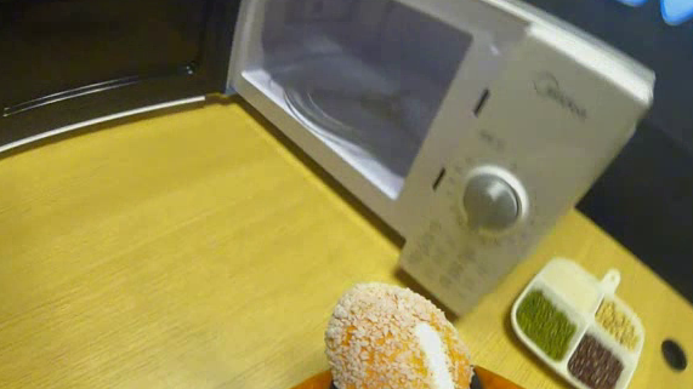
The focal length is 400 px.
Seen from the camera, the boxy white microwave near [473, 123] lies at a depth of 8.8 in.
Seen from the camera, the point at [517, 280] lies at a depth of 14.5 in.
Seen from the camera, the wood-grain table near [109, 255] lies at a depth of 10.9 in.
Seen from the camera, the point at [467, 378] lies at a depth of 4.8 in.
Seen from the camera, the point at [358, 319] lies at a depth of 5.3 in.
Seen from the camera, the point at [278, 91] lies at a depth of 17.1 in.
